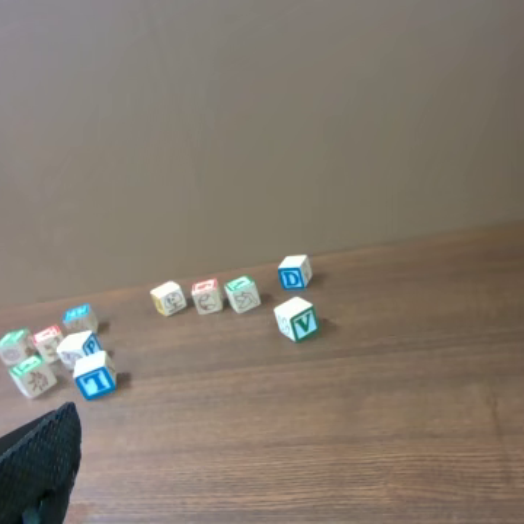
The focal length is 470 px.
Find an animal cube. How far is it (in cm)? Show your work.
Position in the image: (294, 313)
Edge pixels: (288, 302), (306, 338)
Apparent size = sqrt((306 - 288)^2 + (338 - 302)^2) = 40 px
Real size ≈ 3.9 cm
Distance from the camera = focal length * real size / apparent size = 470 * 3.9 / 40 = 45.8 cm
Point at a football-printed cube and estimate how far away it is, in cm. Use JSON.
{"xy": [294, 271], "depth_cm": 53.4}
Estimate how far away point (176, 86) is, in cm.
56.0
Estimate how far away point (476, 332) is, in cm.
38.9
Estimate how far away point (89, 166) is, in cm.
61.8
